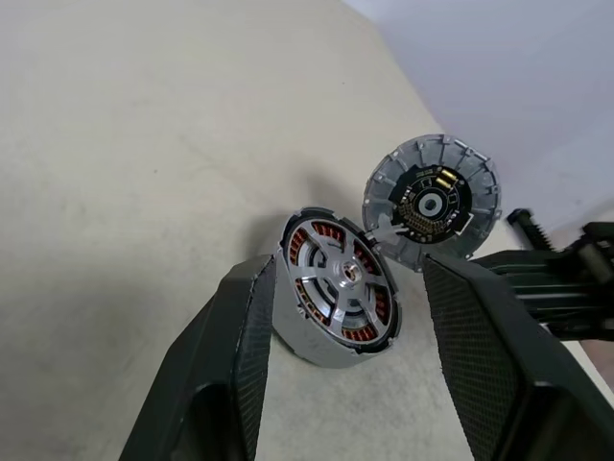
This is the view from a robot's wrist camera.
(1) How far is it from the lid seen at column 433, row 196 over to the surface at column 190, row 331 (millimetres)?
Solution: 192 millimeters
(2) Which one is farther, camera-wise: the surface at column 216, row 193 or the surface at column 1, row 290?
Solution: The surface at column 216, row 193
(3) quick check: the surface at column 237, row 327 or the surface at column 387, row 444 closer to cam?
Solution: The surface at column 237, row 327
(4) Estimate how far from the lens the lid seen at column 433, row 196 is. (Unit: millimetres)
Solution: 231 millimeters
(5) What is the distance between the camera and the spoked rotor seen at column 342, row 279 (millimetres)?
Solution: 210 millimeters
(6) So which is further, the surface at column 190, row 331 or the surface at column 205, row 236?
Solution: The surface at column 205, row 236
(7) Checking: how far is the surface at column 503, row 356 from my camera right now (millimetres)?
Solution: 64 millimeters
